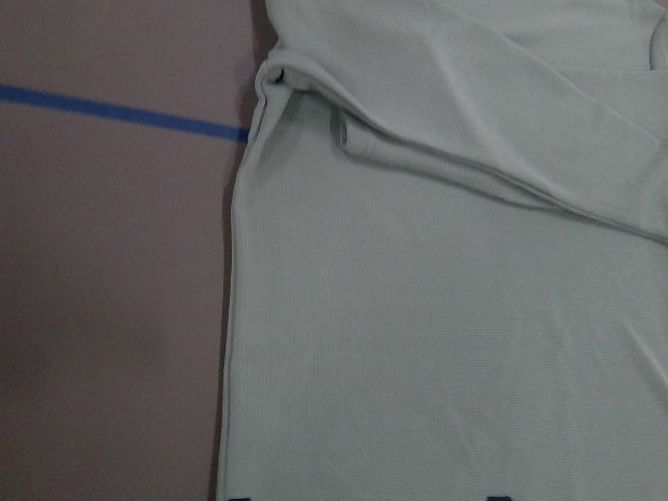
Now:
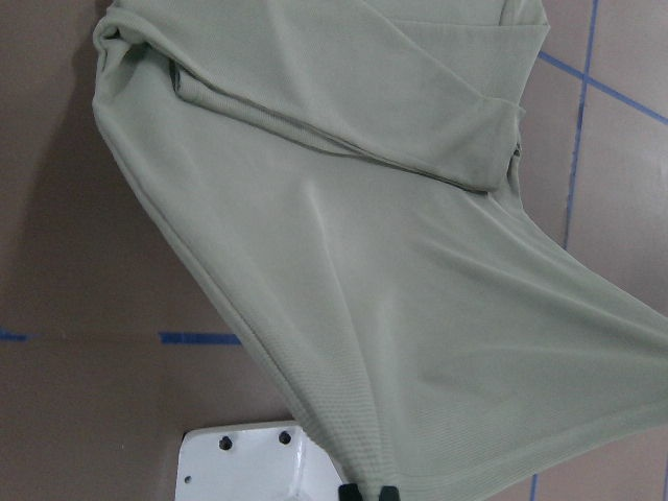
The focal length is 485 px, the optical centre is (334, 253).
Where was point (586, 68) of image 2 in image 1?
out of view
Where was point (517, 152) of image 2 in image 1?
out of view
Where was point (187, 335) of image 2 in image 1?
out of view
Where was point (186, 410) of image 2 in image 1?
out of view
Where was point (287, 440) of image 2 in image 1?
out of view
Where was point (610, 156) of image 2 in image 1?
out of view
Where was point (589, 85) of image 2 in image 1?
out of view
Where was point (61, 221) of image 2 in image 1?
out of view
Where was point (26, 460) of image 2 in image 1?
out of view
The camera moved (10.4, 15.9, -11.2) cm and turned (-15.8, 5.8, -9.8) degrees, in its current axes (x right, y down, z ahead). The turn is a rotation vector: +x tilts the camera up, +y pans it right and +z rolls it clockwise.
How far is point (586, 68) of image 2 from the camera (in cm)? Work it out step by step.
Same point in image 1: out of view, so can't triangulate
Estimated depth ≈ 71.6 cm
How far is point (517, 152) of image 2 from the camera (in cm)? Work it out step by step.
Same point in image 1: out of view, so can't triangulate
Estimated depth ≈ 61.9 cm
